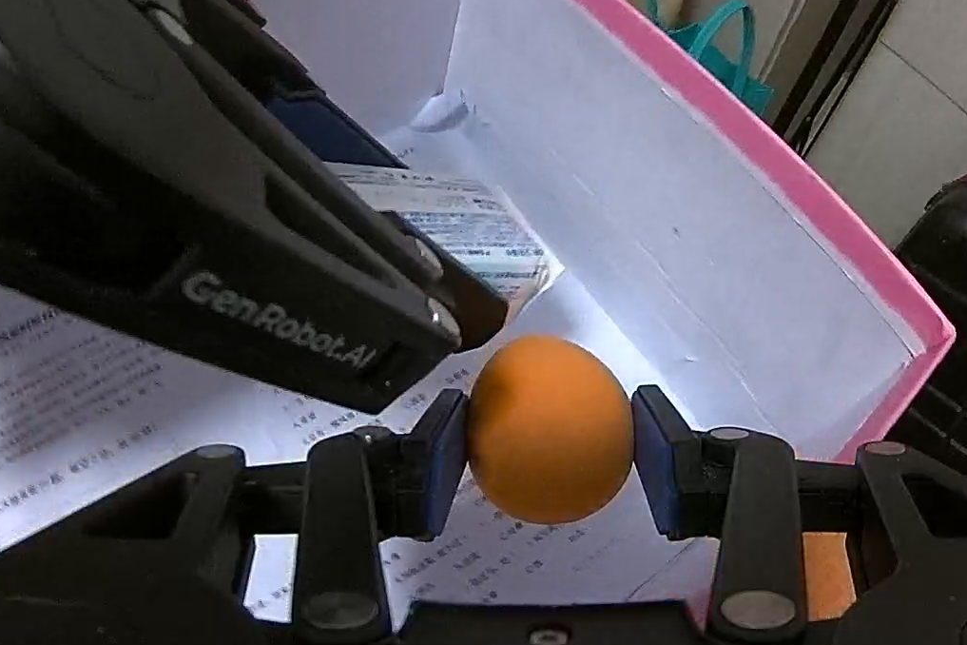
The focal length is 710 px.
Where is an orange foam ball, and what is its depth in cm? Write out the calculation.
Location: (550, 417)
Endpoints: (549, 336), (549, 523)
Size in the image = 523 - 336 = 187 px
Real size ≈ 3.8 cm
Depth = focal length · real size / size in the image = 710 · 3.8 / 187 = 14.4 cm
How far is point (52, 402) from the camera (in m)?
0.192
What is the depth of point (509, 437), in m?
0.131
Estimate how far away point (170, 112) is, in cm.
7.1
